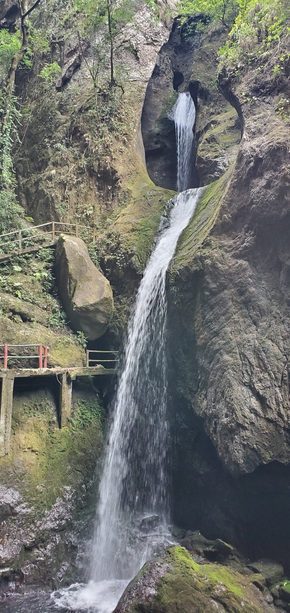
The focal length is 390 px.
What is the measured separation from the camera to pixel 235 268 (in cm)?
914

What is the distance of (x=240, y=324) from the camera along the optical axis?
8.81 m

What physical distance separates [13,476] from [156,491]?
379 centimetres

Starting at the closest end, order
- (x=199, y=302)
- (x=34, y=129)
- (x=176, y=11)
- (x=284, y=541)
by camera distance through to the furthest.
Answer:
(x=284, y=541) < (x=199, y=302) < (x=34, y=129) < (x=176, y=11)

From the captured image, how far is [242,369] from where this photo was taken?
8.43 meters

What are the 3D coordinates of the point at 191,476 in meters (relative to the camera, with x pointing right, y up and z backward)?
(1.19, -4.30, -9.95)

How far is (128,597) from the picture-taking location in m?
5.72

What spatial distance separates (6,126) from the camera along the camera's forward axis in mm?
16734

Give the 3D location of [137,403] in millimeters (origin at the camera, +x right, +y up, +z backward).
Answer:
(-217, -2697, -10938)

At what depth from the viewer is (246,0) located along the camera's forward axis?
12742 millimetres

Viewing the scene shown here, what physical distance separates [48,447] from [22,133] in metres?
14.4

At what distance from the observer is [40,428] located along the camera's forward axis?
384 inches

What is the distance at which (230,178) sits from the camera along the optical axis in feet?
33.0

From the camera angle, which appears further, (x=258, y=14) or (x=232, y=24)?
(x=232, y=24)

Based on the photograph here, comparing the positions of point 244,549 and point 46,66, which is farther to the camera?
point 46,66

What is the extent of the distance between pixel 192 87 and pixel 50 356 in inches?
601

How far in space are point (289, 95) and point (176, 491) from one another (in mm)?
10363

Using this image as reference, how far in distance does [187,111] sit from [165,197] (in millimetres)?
8535

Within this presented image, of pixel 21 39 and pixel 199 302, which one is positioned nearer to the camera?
pixel 199 302

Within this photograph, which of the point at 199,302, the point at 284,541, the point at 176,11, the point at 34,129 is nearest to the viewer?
the point at 284,541

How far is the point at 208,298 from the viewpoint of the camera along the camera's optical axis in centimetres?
954

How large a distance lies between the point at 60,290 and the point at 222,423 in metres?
6.62

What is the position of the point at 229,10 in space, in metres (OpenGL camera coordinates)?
(4.01, 14.04, -18.59)
